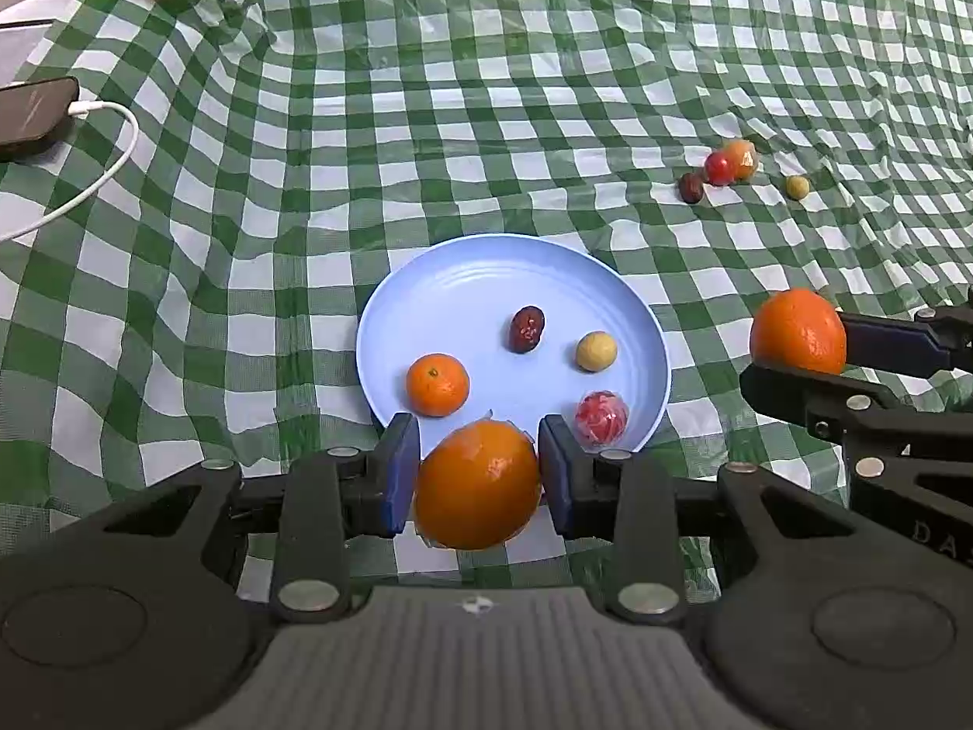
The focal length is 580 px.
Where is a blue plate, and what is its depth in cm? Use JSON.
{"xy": [453, 299], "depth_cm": 40.1}
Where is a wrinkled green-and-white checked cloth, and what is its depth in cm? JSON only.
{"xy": [402, 12], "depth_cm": 60.3}
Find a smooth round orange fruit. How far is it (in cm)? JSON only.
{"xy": [479, 482], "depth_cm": 13.0}
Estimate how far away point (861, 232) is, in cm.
49.7
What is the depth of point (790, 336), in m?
0.166
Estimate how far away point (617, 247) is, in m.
0.464
